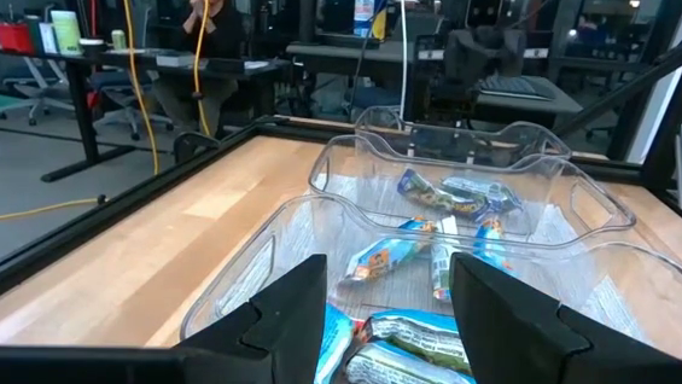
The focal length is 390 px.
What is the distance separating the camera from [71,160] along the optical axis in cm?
308.8

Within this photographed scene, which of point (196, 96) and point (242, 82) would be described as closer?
point (196, 96)

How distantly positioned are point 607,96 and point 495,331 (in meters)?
0.732

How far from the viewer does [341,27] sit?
4.342ft

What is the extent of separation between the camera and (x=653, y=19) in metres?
3.321

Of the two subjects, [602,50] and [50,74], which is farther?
[50,74]

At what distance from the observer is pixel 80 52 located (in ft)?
7.451

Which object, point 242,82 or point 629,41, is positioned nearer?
point 242,82

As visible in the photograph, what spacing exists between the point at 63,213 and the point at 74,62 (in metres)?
0.905

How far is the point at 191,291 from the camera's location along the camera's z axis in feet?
1.192

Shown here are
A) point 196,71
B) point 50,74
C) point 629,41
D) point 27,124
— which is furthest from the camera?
point 50,74

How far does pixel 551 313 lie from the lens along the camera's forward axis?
6.8 centimetres

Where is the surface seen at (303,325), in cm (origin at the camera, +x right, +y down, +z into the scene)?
(-0.7, 2.5, 7.3)

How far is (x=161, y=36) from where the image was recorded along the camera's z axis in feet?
12.071

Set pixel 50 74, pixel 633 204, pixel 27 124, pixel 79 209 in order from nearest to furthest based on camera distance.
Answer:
1. pixel 633 204
2. pixel 79 209
3. pixel 27 124
4. pixel 50 74

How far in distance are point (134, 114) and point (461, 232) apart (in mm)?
4019

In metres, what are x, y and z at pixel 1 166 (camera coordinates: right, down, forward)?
(-2.509, -0.192, 2.863)

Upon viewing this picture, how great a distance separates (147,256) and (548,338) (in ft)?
1.373

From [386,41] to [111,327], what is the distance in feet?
3.974

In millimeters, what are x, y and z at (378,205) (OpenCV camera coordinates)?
(52, 19, 538)

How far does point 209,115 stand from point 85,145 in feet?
4.474

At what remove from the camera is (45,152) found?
10.454ft

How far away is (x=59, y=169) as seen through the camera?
9.390ft
